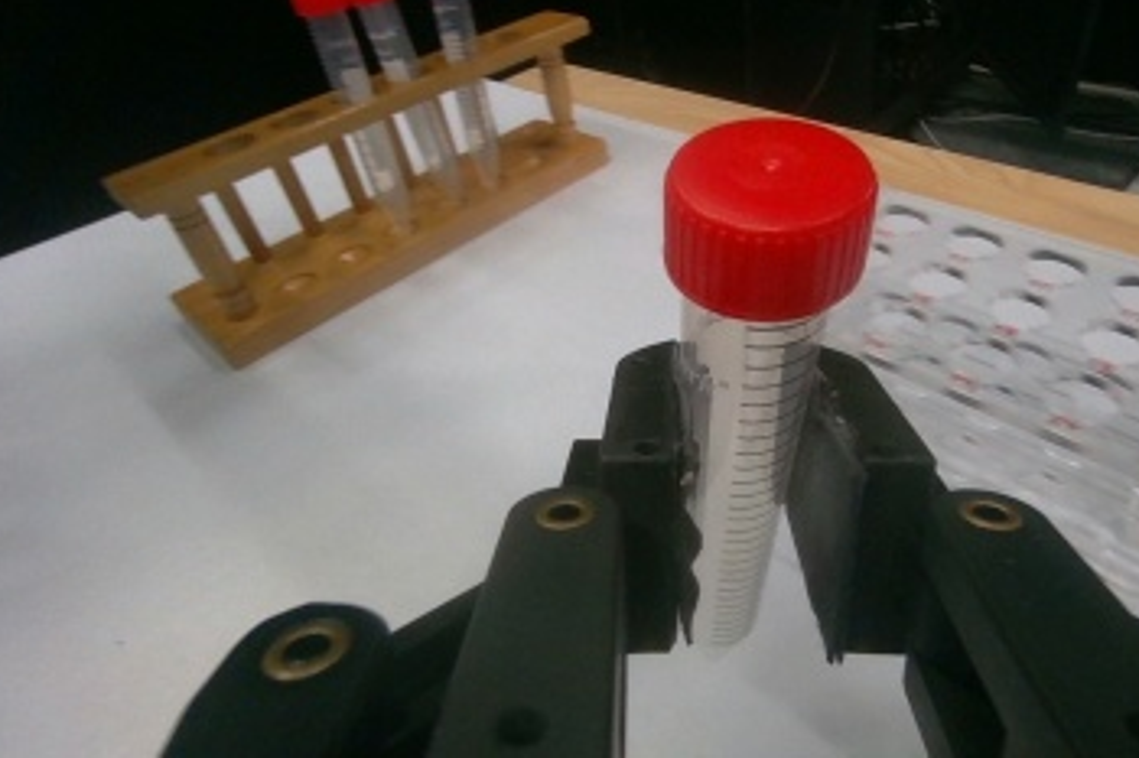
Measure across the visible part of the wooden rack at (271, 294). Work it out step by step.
True span ≈ 21.6 cm
Edge pixels: (195, 263), (572, 119)
Apparent span = √((572 - 195)² + (263 - 119)²) = 404 px
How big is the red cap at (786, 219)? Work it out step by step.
True span ≈ 1.6 cm
Edge pixels: (665, 219), (870, 219)
Apparent span = 870 - 665 = 205 px
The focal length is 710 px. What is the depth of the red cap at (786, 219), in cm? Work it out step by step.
Distance from the camera = focal length · true span / apparent span = 710 · 1.6 / 205 = 5.5 cm
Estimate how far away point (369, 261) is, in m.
0.349
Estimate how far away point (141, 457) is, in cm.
28.2
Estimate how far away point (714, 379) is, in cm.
7.0
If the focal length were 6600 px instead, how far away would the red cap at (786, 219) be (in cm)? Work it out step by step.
Distance from the camera = focal length · true span / apparent span = 6600 · 1.6 / 205 = 51.5 cm
